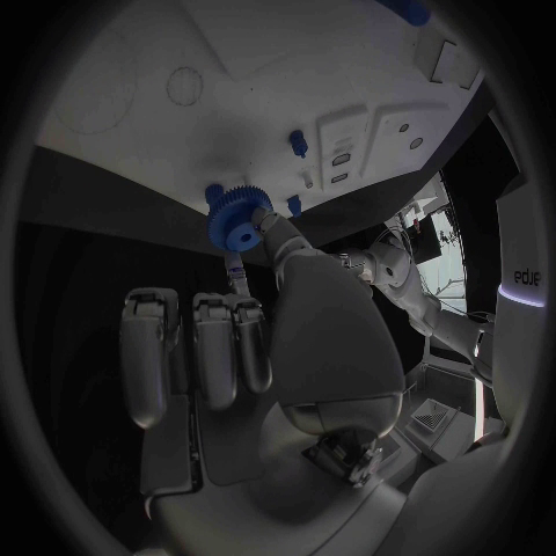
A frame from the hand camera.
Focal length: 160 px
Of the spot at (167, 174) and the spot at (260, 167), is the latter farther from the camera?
yes
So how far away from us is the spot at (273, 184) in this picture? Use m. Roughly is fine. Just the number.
0.19
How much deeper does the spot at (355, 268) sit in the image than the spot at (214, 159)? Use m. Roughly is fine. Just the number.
0.17
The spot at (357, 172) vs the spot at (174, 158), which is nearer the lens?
spot at (174, 158)
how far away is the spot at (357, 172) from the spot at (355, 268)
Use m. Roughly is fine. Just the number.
0.16
